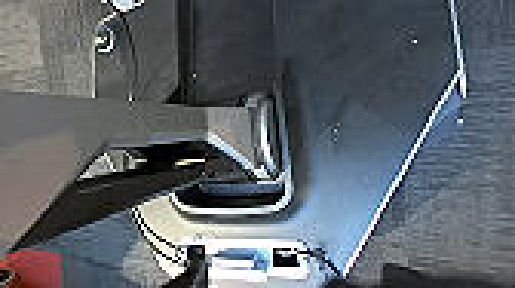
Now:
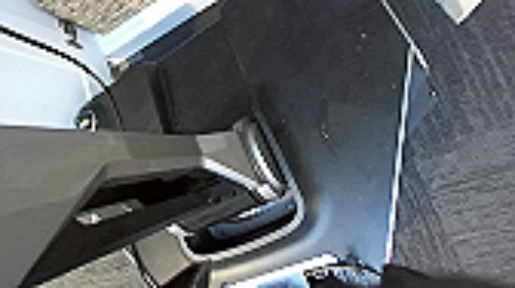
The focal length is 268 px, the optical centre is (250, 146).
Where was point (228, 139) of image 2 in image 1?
[238, 115]
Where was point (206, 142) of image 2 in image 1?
[216, 116]
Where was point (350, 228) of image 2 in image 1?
[328, 226]
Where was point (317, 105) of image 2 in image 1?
[339, 100]
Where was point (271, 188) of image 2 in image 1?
[265, 170]
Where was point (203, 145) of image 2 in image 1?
[212, 118]
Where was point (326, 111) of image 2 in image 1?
[345, 109]
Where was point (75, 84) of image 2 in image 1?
out of view
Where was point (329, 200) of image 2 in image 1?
[317, 195]
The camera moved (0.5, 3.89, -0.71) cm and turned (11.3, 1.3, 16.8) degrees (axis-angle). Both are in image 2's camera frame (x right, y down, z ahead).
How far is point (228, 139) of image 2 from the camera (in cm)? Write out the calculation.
In image 1: (238, 115)
Lens distortion: small
Corrected for the turn = (238, 115) rotated by (-11.3, -1.3, -16.8) degrees = (231, 173)
Shift in y = 173 − 139 = 34 px
Pixels from centre = 173 − 146 = 27 px
Depth = (focal length × move down − pixels from centre × move ahead) ÷ shift = (268 × 3.89 − 27 × (-0.71)) ÷ 34 = (1042.52 − (-19.17)) ÷ 34 = 1061.69 ÷ 34 = 31.2 cm
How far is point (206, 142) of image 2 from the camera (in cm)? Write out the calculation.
In image 1: (216, 116)
Lens distortion: small
Corrected for the turn = (216, 116) rotated by (-11.3, -1.3, -16.8) degrees = (210, 180)
Shift in y = 180 − 142 = 38 px
Pixels from centre = 180 − 146 = 34 px
Depth = (focal length × move down − pixels from centre × move ahead) ÷ shift = (268 × 3.89 − 34 × (-0.71)) ÷ 38 = (1042.52 − (-24.14)) ÷ 38 = 1066.66 ÷ 38 = 28.1 cm
